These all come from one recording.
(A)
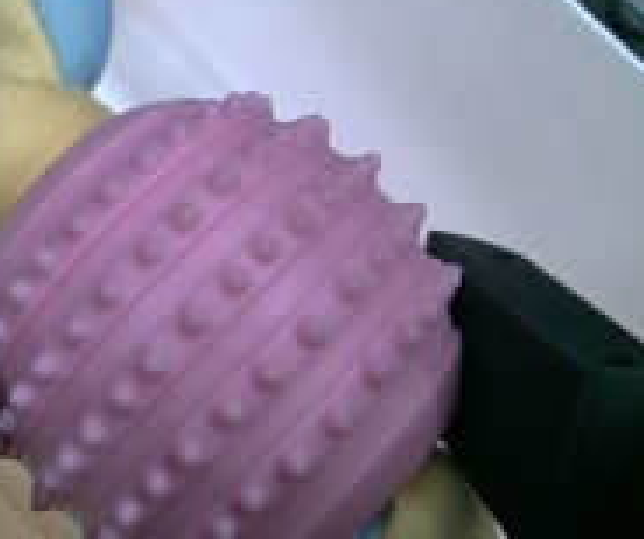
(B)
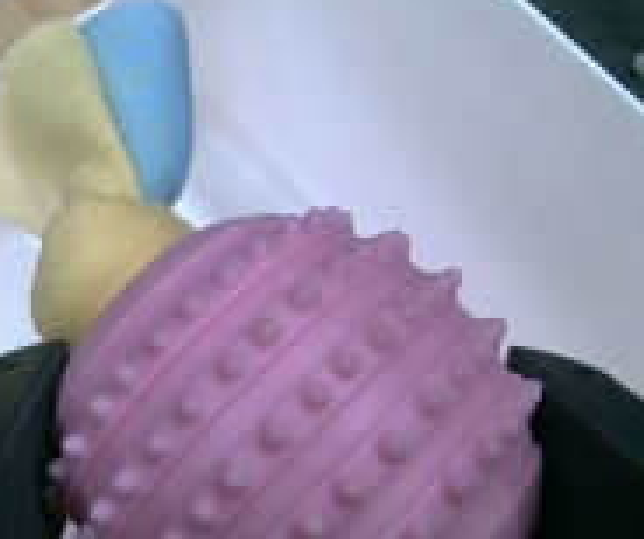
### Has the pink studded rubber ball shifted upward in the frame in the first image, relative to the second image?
Yes.

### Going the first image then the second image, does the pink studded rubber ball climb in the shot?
No.

